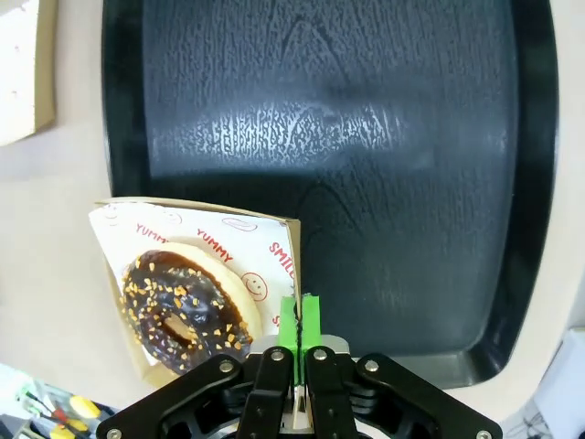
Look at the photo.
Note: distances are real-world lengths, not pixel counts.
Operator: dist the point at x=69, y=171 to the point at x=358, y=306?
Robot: 25.3 cm
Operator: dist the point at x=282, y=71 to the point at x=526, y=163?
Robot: 17.0 cm
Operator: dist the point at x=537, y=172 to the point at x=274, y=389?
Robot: 20.2 cm
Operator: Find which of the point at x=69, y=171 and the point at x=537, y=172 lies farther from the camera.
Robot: the point at x=69, y=171
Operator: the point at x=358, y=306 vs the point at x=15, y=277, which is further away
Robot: the point at x=15, y=277
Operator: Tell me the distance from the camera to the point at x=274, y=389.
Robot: 9.0 cm
